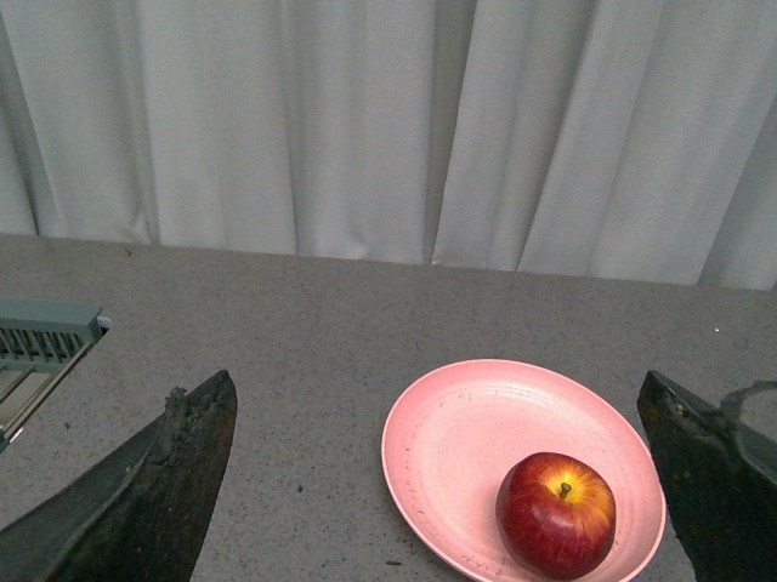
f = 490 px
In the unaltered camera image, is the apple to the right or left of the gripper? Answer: right
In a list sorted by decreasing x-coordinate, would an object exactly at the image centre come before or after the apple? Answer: after
